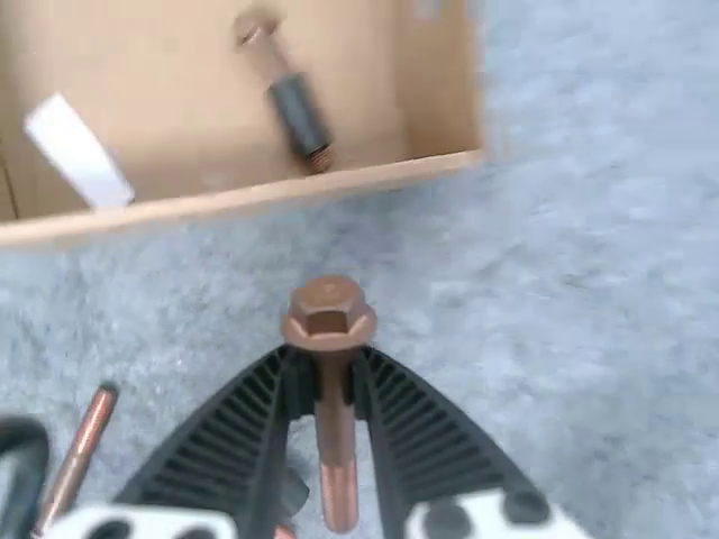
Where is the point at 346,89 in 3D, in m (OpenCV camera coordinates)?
(-0.006, -0.090, 0.253)

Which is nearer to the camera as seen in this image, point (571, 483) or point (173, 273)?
point (173, 273)

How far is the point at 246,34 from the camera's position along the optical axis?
0.24m

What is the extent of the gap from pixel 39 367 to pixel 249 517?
0.635 ft

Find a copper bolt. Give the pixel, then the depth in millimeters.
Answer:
(327, 323), 118 millimeters

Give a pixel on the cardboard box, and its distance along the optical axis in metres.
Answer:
[372, 174], 0.189 metres

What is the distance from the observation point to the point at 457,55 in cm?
20.5

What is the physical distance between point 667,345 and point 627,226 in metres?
0.08

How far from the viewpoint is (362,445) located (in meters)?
0.26

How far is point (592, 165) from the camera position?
0.960ft

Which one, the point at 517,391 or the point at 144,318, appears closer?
the point at 144,318

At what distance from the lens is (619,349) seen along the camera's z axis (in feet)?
1.00

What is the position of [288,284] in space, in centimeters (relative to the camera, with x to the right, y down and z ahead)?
(-3.5, 0.8, 25.2)

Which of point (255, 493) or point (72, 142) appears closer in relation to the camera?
point (255, 493)

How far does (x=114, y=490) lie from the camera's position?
235mm

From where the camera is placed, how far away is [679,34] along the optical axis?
304 mm

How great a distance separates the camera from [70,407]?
228mm

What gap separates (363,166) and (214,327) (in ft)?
0.36

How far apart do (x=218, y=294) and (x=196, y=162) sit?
63 millimetres
